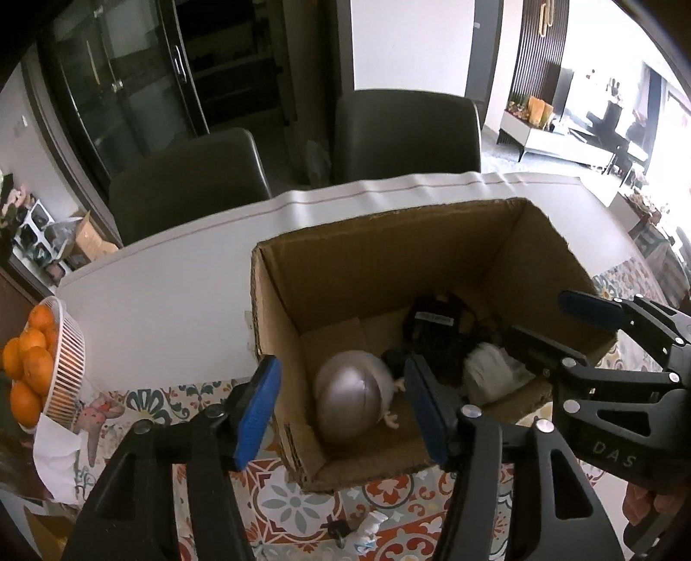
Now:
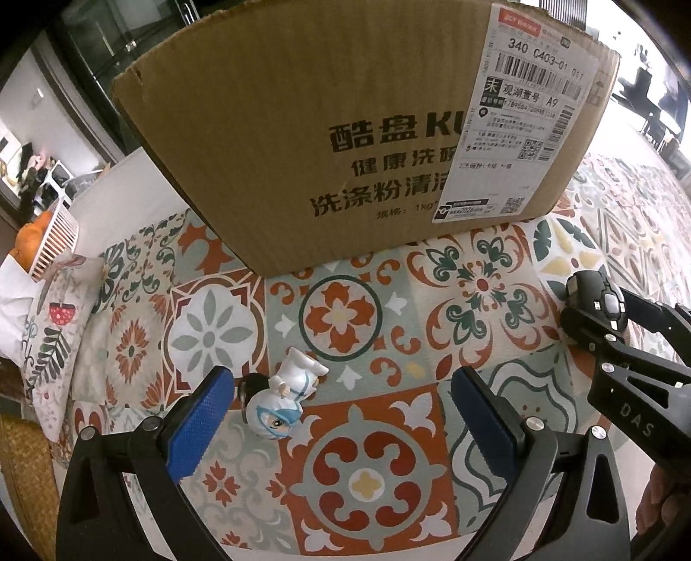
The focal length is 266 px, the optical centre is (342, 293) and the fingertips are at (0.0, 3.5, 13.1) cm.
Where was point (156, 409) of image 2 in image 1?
[255, 543]
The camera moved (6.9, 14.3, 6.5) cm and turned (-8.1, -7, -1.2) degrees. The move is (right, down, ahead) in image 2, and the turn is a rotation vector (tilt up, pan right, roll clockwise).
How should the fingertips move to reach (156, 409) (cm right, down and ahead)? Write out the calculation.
Same point in image 1: (255, 543)
Lens distortion: significant, but it mostly cancels in the depth
Corrected for the turn = (255, 543) rotated by (8.1, 7, 1.2) degrees = (293, 473)
Shift in x = 293 − 156 = 137 px
Pixels from centre = 293 − 342 = -49 px
Depth = (focal length × move right − pixels from centre × move ahead) / shift = (266 × 6.9 − (-49) × 6.5) / 137 = (1835.4 − (-318.5)) / 137 = 2153.9 / 137 = 15.7 cm
Right of the camera ≈ -14.6 cm
Down from the camera ≈ 9.1 cm
Offset = (right, down, depth) − fingertips = (-14.6, 9.1, 15.7) − (0.0, 3.5, 13.1) = (-14.6, 5.6, 2.6) cm
Is that point where the fingertips would close? no
